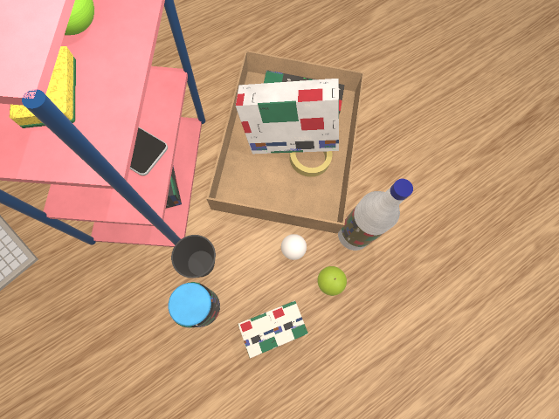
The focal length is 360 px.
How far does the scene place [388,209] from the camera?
0.596 m

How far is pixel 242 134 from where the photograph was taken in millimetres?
891

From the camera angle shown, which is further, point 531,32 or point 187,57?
point 531,32

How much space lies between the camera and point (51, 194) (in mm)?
623

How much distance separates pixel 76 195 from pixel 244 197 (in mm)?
350

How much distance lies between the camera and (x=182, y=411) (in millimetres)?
701

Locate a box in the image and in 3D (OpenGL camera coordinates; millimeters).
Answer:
(272, 329), at (-13, -233, -689)

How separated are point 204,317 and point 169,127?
357 millimetres

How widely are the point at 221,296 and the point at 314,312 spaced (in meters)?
0.206

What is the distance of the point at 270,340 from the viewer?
2.239ft

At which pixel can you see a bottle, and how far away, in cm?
(374,216), 62.2 cm

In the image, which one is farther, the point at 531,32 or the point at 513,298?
the point at 531,32

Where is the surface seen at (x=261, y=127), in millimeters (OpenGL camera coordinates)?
(-39, 180, -777)

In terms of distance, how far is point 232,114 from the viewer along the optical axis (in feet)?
2.802

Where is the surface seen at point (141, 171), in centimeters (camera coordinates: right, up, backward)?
(-24.8, 6.8, -63.6)

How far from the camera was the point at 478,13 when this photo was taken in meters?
1.060

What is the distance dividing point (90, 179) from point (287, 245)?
1.384 feet

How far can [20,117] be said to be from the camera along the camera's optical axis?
43.8 centimetres

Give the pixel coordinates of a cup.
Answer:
(193,257)

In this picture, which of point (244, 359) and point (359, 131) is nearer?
point (244, 359)
